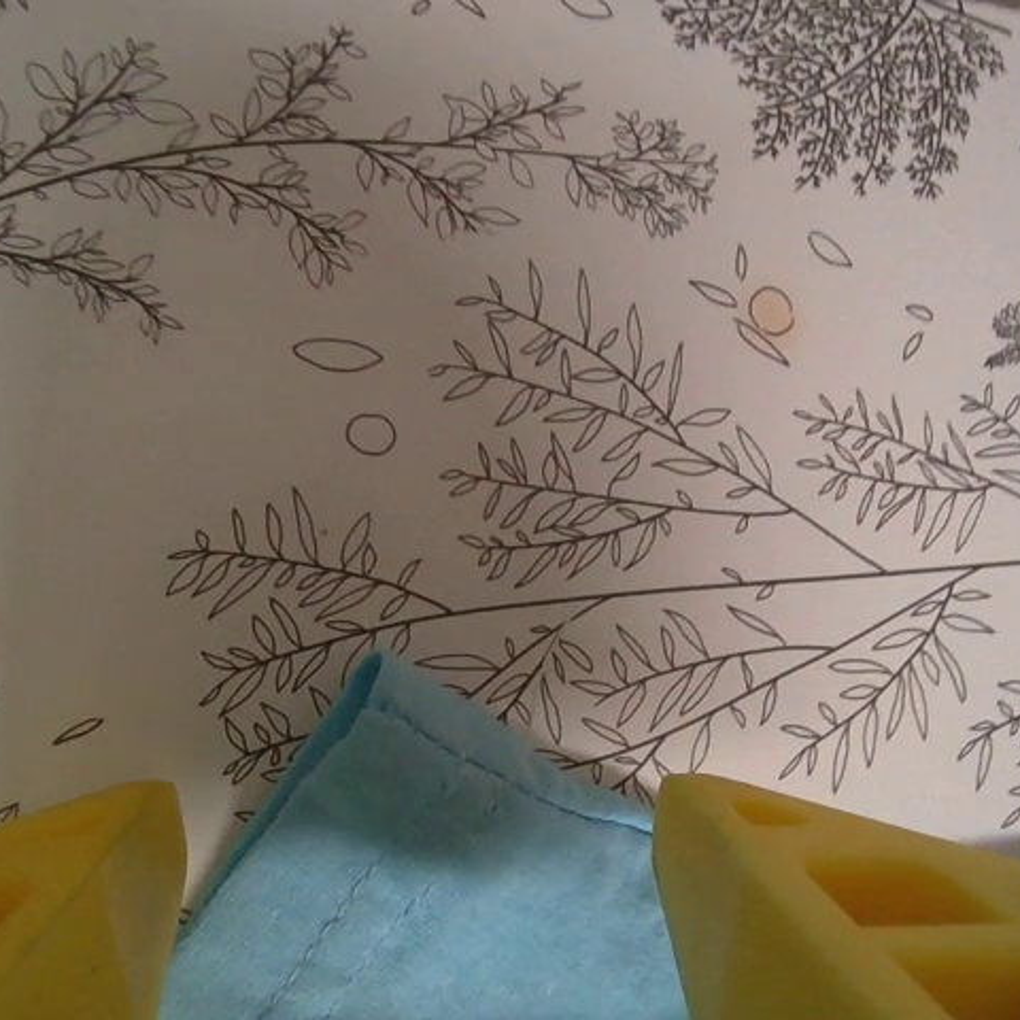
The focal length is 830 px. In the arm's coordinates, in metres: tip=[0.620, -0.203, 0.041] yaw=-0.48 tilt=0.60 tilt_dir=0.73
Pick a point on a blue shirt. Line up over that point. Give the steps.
Blue shirt: pixel (428, 872)
Where the gripper would land: (398, 791)
Offset right in the image ≈ 0.003 m
Offset up in the image ≈ -0.011 m
Image right, in the arm's axes = (cos(yaw), sin(yaw)) = (cos(-0.48), sin(-0.48)) = (0.887, -0.462)
Image up, in the arm's axes = (-sin(yaw), cos(yaw)) = (0.462, 0.887)
Move = offset right * image right + offset up * image up = 0.003 * (0.887, -0.462) + (-0.011) * (0.462, 0.887) = (-0.002, -0.011) m
Target = tip + move = (0.620, -0.203) + (-0.002, -0.011) = (0.618, -0.214) m
Distance to move = sqrt((-0.002)^2 + (-0.011)^2) = 0.011 m
Already lined up (within 0.02 m)? 0.011 < 0.02, so yes
